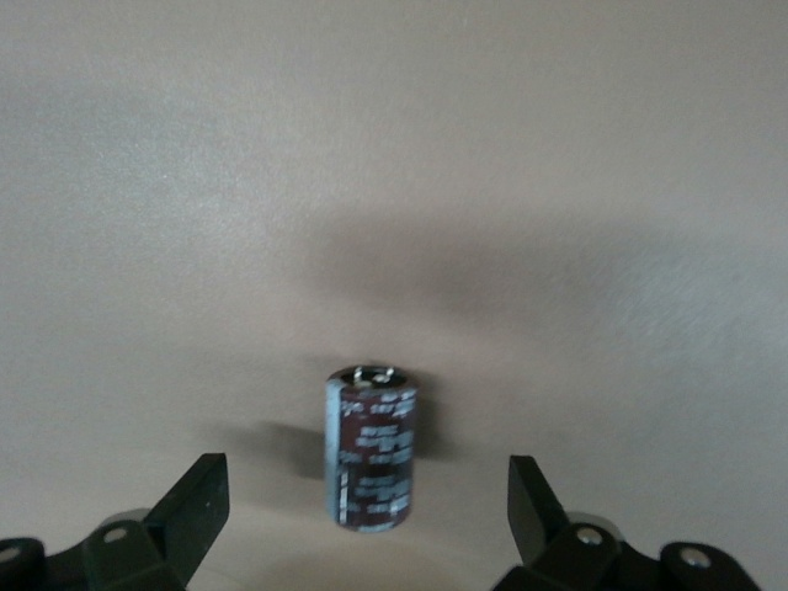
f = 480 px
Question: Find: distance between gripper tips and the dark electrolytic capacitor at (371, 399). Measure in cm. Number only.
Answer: 3.9

